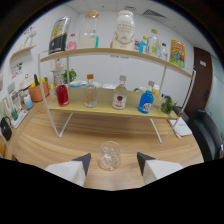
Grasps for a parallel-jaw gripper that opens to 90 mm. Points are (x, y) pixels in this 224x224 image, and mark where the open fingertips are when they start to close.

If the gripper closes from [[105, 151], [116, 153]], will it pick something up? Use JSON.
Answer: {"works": false, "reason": "too_narrow"}

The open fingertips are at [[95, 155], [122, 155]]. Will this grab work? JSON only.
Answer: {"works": true}

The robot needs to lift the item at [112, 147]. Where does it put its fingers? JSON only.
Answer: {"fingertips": [[95, 154], [123, 158]]}

